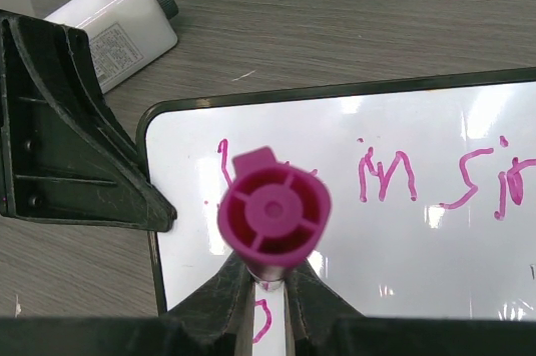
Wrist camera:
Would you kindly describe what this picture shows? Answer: A gripper holds a pink marker over a dark-edged whiteboard with pink handwriting on it, while a black bracket-like object and a white bottle-like container sit to the left.
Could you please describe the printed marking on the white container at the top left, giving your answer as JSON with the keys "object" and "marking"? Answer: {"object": "white container", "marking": "square black-and-white code resembling a QR code"}
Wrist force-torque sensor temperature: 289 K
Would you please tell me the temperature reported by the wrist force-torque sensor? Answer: 289 K
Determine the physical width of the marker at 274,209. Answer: Around 0.6 inches.
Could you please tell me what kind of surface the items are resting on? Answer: They are resting on a grey surface with a streaky, wood-like grain.
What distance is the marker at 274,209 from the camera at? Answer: Around 2.4 inches.
